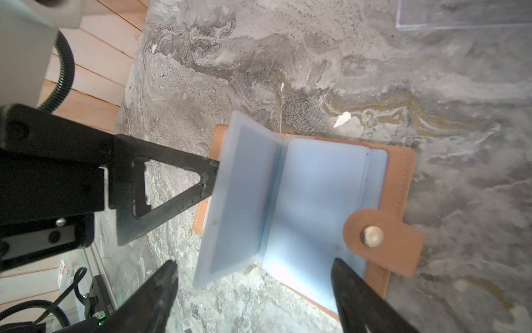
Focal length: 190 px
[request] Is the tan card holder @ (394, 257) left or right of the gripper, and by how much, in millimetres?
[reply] right: 63 millimeters
